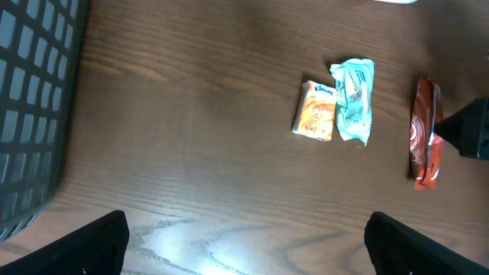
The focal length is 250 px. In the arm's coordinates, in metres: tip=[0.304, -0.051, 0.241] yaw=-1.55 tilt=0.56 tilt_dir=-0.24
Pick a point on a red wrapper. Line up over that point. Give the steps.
Red wrapper: pixel (426, 141)
Where the gripper would land: (216, 177)
Error right in the image ≈ 0.313 m
Error up in the image ≈ 0.052 m
Image right, in the arm's axes = (cos(yaw), sin(yaw)) = (cos(-1.55), sin(-1.55)) = (0.021, -1.000)
Image up, in the arm's axes = (-sin(yaw), cos(yaw)) = (1.000, 0.021)
Move = error right × image right + error up × image up = 0.313 × (0.021, -1.000) + 0.052 × (1.000, 0.021) = (0.059, -0.312) m
Target = tip + move = (0.304, -0.051) + (0.059, -0.312) = (0.363, -0.363) m
Length of the move = √(0.059² + (-0.312)²) = 0.318 m
Lined up to begin with (within 0.02 m)? 0.318 ≥ 0.02, so no
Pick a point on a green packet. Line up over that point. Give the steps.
Green packet: pixel (352, 72)
Where the gripper would land: (216, 177)
Error right in the image ≈ 0.179 m
Error up in the image ≈ 0.142 m
Image right, in the arm's axes = (cos(yaw), sin(yaw)) = (cos(-1.55), sin(-1.55)) = (0.021, -1.000)
Image up, in the arm's axes = (-sin(yaw), cos(yaw)) = (1.000, 0.021)
Move = error right × image right + error up × image up = 0.179 × (0.021, -1.000) + 0.142 × (1.000, 0.021) = (0.146, -0.176) m
Target = tip + move = (0.304, -0.051) + (0.146, -0.176) = (0.450, -0.227) m
Length of the move = √(0.146² + (-0.176)²) = 0.229 m
Lined up to begin with (within 0.02 m)? 0.229 ≥ 0.02, so no
